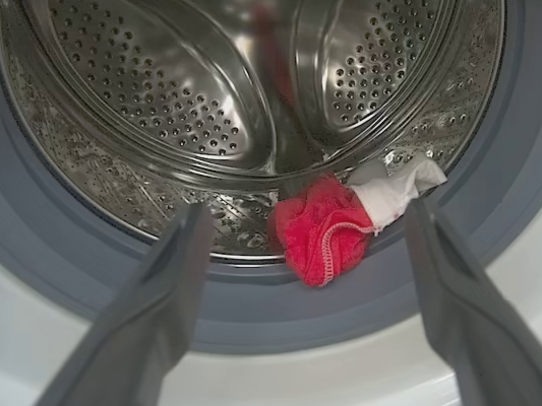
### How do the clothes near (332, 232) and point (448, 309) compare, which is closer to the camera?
Point (448, 309).

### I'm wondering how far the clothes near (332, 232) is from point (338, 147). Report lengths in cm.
31.5 cm.

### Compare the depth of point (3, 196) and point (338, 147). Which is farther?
Point (338, 147).

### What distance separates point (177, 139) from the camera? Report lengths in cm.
64.5 cm.

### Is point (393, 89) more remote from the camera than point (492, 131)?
Yes.

